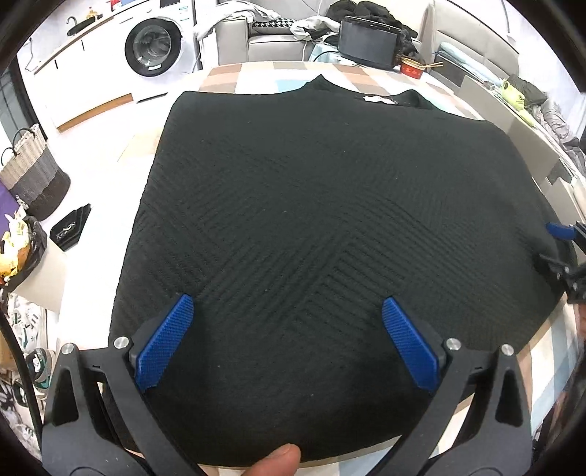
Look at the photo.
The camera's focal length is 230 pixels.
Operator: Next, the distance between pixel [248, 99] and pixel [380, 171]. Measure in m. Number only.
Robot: 0.184
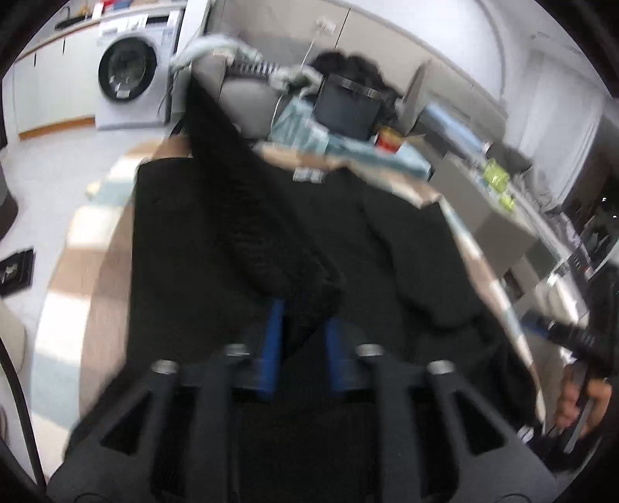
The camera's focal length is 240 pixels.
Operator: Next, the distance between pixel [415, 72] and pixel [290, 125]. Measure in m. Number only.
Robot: 2.401
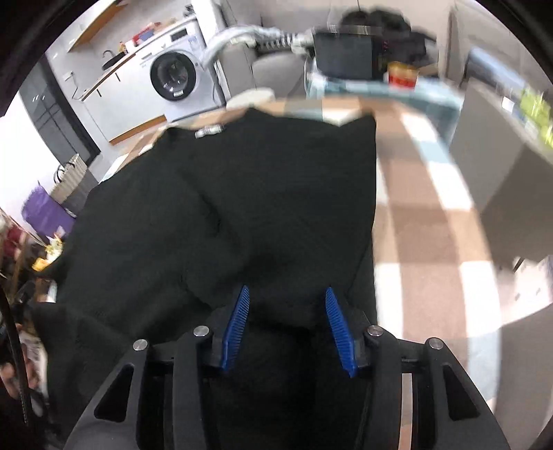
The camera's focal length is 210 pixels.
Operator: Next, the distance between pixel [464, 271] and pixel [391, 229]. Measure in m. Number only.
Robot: 0.086
